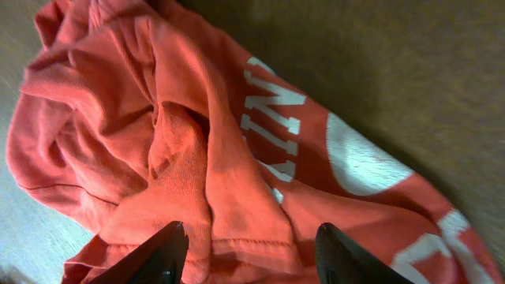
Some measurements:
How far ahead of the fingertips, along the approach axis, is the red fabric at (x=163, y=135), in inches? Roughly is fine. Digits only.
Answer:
2
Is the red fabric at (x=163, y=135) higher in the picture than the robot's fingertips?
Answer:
yes
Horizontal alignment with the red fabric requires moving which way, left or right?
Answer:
left
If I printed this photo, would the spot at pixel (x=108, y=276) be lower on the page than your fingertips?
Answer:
yes
